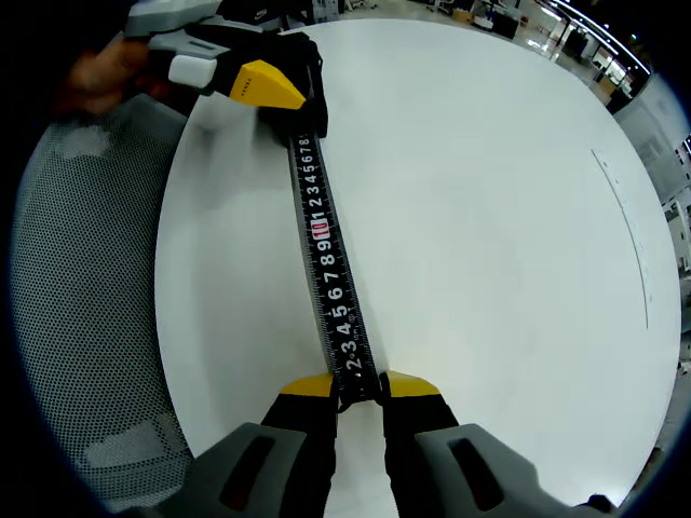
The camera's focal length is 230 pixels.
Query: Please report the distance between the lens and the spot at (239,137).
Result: Estimated at 17.7 cm.
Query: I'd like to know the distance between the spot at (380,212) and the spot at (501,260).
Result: Roughly 9.5 cm.
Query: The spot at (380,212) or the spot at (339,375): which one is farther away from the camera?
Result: It would be the spot at (380,212).
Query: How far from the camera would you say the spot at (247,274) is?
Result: Somewhere near 14.4 cm.
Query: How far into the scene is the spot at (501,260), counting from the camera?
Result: It's about 14.1 cm away.
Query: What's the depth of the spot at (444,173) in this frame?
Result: Around 15.9 cm.
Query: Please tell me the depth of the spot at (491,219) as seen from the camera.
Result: The depth is 14.9 cm.
